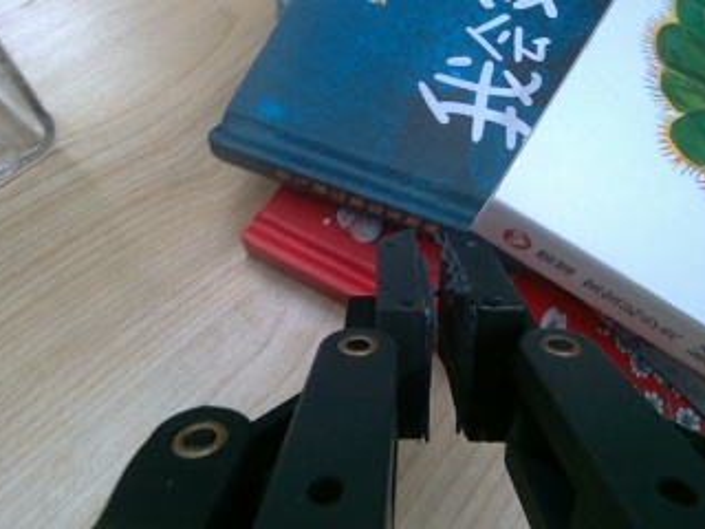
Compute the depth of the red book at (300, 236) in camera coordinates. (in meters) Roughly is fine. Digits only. 0.13
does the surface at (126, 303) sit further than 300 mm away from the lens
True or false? false
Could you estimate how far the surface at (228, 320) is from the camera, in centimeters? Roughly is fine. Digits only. 13
